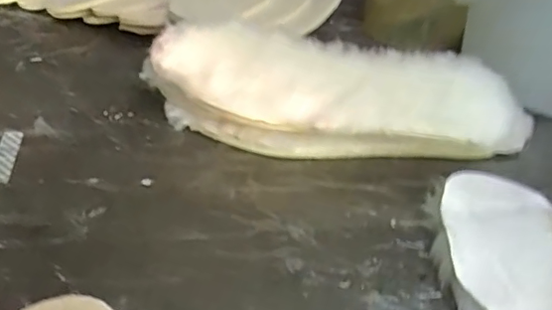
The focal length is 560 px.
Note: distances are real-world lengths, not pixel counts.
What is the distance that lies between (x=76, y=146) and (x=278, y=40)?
0.170m

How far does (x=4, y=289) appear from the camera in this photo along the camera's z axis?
31.2 centimetres

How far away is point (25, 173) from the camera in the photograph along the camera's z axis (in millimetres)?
386

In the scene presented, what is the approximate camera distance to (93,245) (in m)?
0.343

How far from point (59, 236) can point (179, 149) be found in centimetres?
11.0

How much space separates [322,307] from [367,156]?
0.461 ft

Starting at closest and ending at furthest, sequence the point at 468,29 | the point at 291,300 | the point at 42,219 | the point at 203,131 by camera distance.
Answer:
the point at 291,300, the point at 42,219, the point at 203,131, the point at 468,29

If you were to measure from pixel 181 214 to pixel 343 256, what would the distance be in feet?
0.356

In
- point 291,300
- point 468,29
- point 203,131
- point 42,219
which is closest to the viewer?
point 291,300

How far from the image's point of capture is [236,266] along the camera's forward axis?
0.338 meters

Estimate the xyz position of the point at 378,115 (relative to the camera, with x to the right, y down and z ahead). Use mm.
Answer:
(71, -27, 392)

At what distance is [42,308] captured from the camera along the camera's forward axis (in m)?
0.282

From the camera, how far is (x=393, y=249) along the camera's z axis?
355mm

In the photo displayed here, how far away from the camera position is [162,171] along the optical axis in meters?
0.398

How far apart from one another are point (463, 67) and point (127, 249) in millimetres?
263

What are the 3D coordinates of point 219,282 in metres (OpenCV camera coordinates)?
(-0.033, 0.074, 0.329)

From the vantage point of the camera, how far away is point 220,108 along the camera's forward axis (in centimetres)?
39.6

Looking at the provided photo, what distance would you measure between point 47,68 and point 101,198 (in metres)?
0.183

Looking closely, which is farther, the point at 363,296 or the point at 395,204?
the point at 395,204

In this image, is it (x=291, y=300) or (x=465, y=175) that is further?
(x=465, y=175)

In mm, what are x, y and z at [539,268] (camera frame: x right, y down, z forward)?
(152, 65, 324)

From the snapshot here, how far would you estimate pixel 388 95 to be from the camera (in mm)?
399
